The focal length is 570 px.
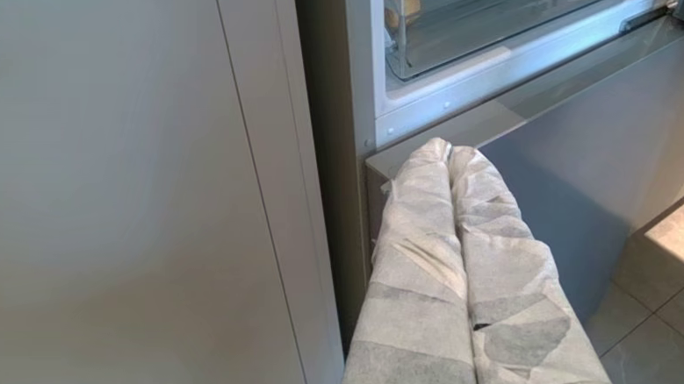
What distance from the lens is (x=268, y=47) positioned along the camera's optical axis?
0.520 m

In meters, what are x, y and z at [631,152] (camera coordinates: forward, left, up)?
(0.901, -0.471, 0.066)

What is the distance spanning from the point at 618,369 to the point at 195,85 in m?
1.172

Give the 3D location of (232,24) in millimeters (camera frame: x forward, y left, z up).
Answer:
(488, 90, 139)

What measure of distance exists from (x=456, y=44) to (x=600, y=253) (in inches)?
25.60

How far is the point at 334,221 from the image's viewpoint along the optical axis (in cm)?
74.0

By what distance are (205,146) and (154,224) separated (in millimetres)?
89

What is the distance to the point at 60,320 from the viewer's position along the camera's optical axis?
0.563 meters

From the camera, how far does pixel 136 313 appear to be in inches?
24.13

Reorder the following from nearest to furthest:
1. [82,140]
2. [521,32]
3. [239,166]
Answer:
[82,140] → [239,166] → [521,32]

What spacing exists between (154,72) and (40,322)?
0.259m

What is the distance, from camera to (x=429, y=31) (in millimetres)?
620

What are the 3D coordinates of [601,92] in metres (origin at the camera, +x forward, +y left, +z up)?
(0.732, -0.339, 0.132)

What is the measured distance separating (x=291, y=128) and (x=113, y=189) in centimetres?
17.3

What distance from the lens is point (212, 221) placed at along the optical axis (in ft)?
1.967

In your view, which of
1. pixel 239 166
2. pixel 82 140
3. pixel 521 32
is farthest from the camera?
pixel 521 32

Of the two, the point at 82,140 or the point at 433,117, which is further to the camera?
the point at 433,117

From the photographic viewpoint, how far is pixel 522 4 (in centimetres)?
68.3

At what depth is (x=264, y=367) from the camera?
2.637 ft

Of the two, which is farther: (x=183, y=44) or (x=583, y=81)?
(x=583, y=81)

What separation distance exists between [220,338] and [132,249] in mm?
201

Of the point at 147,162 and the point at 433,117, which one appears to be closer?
the point at 147,162

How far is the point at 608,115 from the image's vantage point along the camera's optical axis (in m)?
0.780
